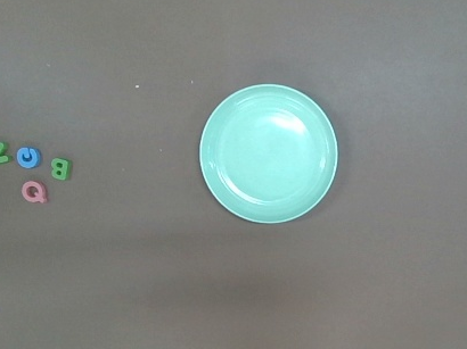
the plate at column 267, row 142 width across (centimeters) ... 20
